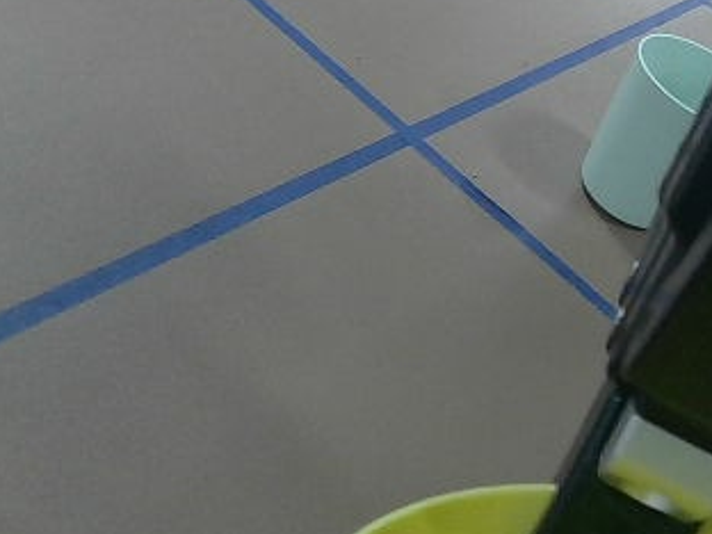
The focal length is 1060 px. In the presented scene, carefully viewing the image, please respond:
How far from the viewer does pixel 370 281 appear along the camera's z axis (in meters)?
0.455

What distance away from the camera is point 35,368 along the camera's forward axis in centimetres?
37.1

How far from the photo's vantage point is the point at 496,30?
2.119 feet

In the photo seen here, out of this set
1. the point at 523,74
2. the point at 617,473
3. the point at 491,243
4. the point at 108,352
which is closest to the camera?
the point at 617,473

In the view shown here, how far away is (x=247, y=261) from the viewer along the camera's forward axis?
0.438 meters

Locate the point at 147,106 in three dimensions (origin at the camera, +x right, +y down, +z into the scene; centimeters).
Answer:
(-9.1, -7.1, 48.0)

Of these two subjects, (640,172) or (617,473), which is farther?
(640,172)

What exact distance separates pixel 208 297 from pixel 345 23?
229 millimetres

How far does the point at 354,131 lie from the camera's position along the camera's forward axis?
523 mm

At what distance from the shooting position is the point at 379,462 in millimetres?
394

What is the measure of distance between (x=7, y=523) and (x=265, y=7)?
0.322m

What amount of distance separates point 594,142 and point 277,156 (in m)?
0.176

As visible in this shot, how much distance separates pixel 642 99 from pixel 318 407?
0.756ft

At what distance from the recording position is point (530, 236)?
518mm

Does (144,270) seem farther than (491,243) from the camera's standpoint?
No

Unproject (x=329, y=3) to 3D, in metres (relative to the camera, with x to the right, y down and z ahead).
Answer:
(-0.015, -0.148, 0.595)

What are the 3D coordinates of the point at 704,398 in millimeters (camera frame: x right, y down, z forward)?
(44, 17, 132)

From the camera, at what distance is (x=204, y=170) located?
0.465 m

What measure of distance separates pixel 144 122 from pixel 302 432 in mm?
164

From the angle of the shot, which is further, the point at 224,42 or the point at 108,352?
the point at 224,42

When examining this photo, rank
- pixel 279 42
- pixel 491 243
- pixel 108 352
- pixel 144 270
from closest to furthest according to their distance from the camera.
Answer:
pixel 108 352 → pixel 144 270 → pixel 491 243 → pixel 279 42

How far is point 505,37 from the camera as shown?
0.647 m

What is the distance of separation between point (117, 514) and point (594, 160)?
1.030ft
